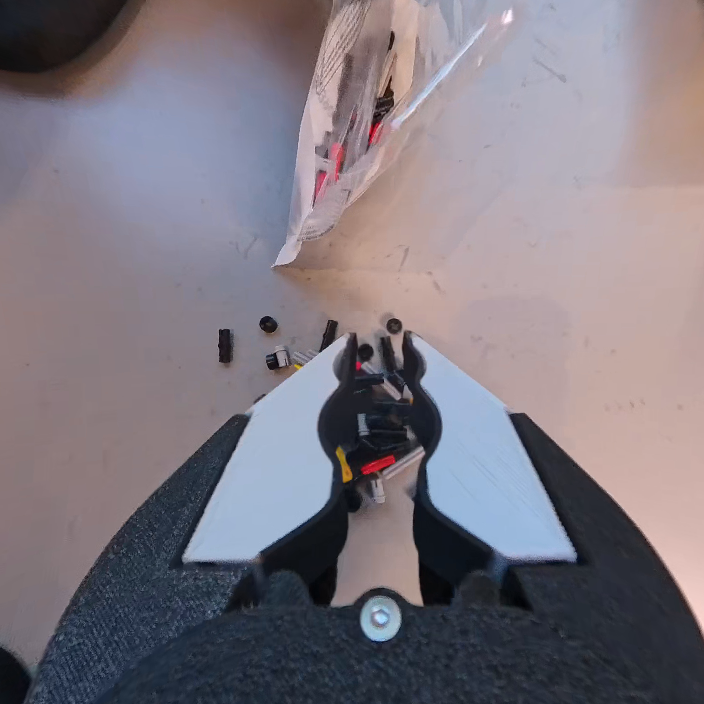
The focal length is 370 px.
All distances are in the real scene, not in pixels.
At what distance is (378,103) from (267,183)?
70 millimetres

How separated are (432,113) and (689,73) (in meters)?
0.13

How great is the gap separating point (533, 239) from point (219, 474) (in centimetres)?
16.9

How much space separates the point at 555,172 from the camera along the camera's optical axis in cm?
18.0

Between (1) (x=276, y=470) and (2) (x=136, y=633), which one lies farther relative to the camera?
(1) (x=276, y=470)

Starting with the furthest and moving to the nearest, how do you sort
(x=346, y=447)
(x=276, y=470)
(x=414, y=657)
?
(x=346, y=447), (x=276, y=470), (x=414, y=657)

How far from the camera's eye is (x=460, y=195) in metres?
0.18

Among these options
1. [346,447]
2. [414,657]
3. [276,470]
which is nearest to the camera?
[414,657]

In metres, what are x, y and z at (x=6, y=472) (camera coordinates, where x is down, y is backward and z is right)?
(0.060, -0.194, -0.165)

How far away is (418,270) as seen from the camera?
18.2 cm

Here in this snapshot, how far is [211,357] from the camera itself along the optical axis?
0.621 ft

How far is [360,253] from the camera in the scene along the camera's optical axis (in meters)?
0.19

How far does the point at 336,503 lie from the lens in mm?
71

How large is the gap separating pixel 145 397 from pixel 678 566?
0.25 m

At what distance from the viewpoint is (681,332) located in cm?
15.7

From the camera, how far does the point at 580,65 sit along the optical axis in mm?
188

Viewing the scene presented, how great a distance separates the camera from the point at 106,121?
22.4 centimetres

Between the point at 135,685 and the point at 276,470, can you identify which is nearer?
the point at 135,685

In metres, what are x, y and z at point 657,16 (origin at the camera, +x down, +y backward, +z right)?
(-0.168, -0.187, 0.155)

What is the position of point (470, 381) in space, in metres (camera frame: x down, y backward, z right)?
(0.009, -0.104, 0.034)

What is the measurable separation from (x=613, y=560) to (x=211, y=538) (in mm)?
69

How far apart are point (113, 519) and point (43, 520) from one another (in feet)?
0.11
